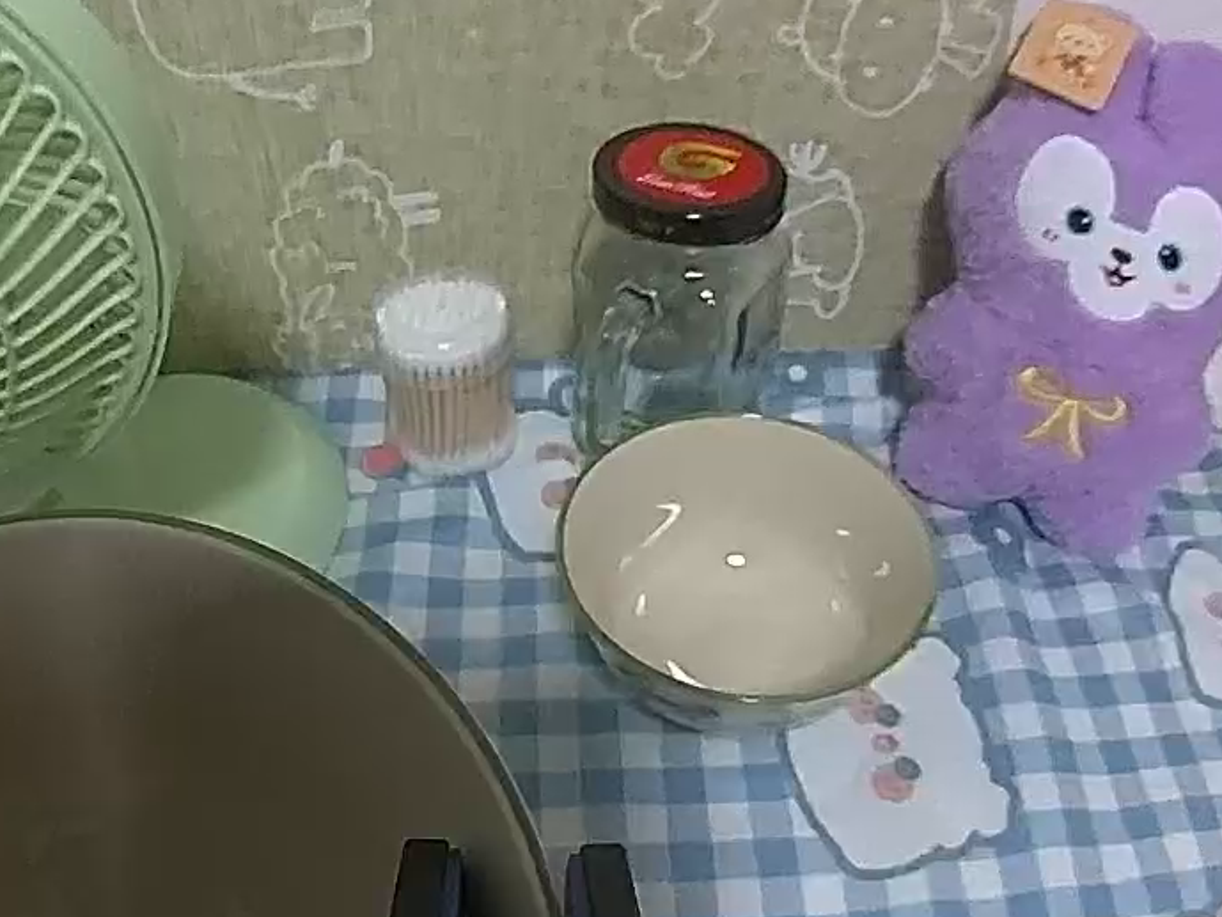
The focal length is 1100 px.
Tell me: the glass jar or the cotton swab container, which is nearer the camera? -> The glass jar
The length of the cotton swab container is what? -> ~84 mm
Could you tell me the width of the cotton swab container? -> ~51 mm
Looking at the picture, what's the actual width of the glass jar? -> ~77 mm
